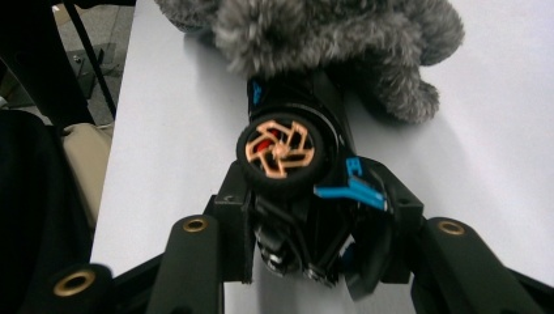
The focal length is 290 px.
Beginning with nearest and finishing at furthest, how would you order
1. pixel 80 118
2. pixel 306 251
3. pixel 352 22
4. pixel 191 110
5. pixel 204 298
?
1. pixel 204 298
2. pixel 306 251
3. pixel 352 22
4. pixel 191 110
5. pixel 80 118

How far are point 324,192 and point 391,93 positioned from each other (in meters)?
0.083

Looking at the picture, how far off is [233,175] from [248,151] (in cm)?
1.5

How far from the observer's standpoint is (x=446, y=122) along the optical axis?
0.157 m

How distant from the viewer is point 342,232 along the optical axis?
0.238 feet

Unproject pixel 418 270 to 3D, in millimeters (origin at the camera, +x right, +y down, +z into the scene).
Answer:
(33, 26, 65)

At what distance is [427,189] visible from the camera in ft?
0.444

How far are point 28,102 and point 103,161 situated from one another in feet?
3.564

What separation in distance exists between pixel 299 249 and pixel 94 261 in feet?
0.330

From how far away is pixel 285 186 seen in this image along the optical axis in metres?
0.066

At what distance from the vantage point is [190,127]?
0.522ft

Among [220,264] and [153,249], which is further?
[153,249]

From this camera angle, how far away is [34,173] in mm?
220

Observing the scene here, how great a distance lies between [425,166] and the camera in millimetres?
142

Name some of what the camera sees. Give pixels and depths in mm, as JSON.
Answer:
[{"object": "black toy car", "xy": [293, 162], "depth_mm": 67}]

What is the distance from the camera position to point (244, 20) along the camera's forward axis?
0.080 m

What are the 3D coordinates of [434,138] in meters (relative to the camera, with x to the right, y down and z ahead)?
(0.085, -0.010, 0.151)

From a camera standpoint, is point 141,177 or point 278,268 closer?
point 278,268
